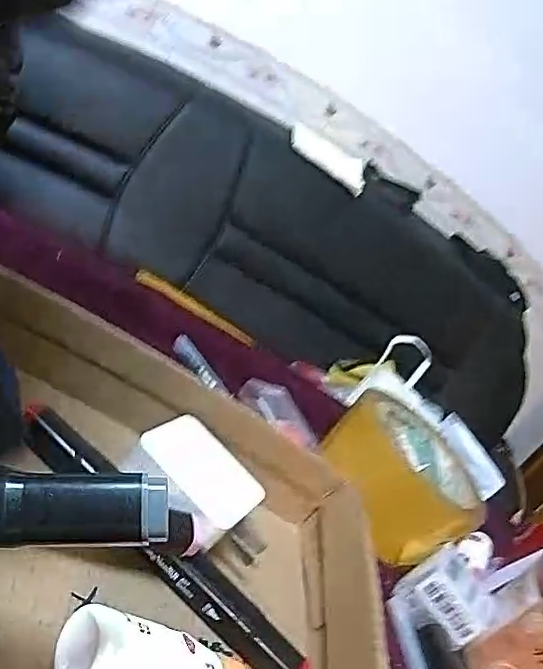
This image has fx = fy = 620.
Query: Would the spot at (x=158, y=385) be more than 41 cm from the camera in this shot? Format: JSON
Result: {"value": false}
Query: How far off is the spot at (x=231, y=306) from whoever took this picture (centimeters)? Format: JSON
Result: {"value_cm": 119.7}
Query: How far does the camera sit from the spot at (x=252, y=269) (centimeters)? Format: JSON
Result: {"value_cm": 120.8}
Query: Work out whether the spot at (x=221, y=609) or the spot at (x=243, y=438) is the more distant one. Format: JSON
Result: {"value": "spot at (x=243, y=438)"}
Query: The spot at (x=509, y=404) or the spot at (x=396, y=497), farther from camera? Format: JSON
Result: {"value": "spot at (x=509, y=404)"}
